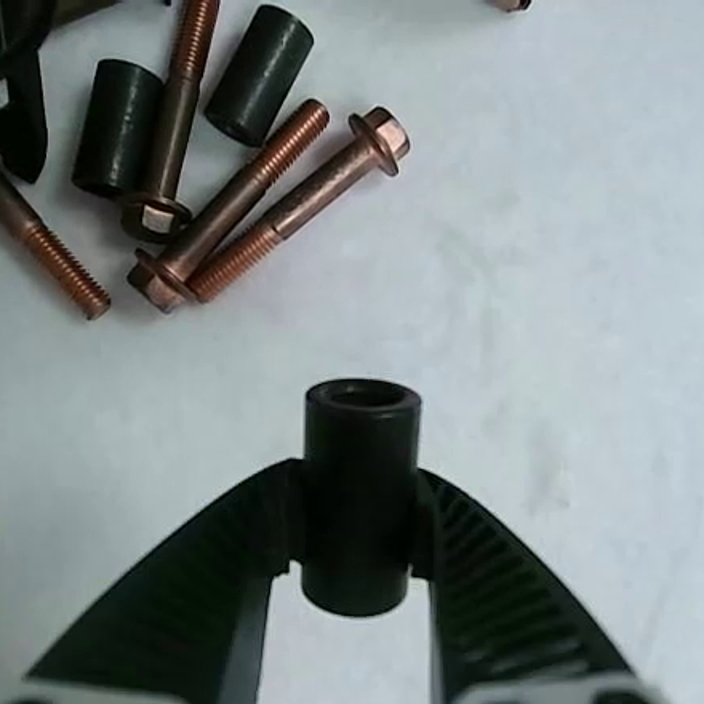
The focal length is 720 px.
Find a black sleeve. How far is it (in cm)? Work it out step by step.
Position in the image: (360, 480)
Edges: (355, 617), (366, 380)
Size in the image = √((366 − 355)² + (617 − 380)²) = 237 px
Actual size ≈ 4.4 cm
Distance = focal length × actual size ÷ size in the image = 720 × 4.4 ÷ 237 = 13.4 cm
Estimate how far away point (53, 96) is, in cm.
20.4
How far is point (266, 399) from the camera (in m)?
0.21
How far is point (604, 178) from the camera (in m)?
0.22
